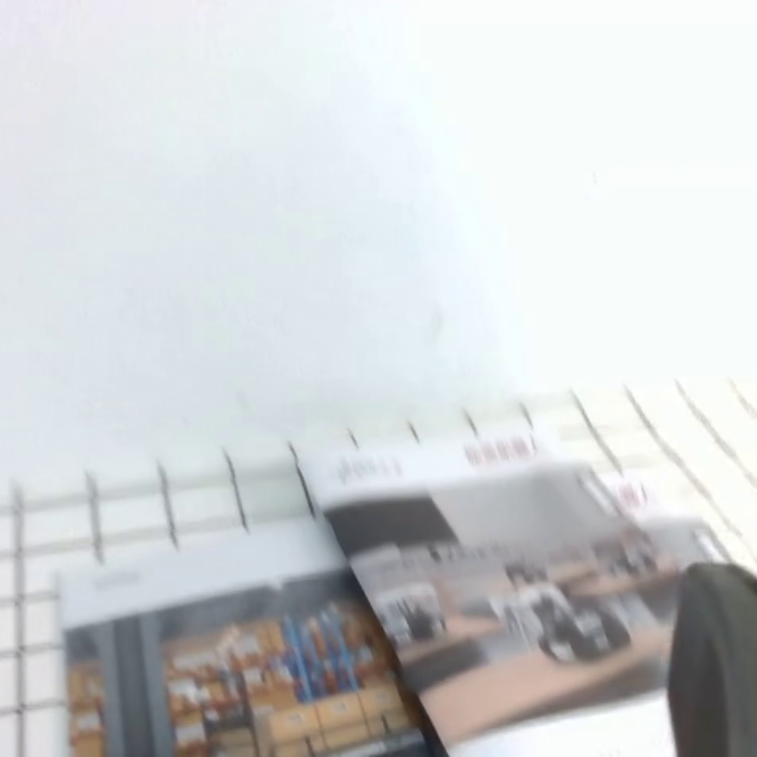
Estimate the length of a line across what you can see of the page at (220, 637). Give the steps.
Physical size ≈ 19.1 cm
Endpoints: (64, 637), (384, 637)
Size in the image = 384 − 64 = 320 px
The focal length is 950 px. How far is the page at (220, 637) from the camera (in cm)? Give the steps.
Depth = focal length × physical size / size in the image = 950 × 19.1 / 320 = 56.7 cm
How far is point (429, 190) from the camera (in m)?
0.64
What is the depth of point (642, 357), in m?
0.79
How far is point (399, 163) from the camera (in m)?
0.62
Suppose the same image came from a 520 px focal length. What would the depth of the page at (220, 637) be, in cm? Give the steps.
Depth = focal length × physical size / size in the image = 520 × 19.1 / 320 = 31.0 cm
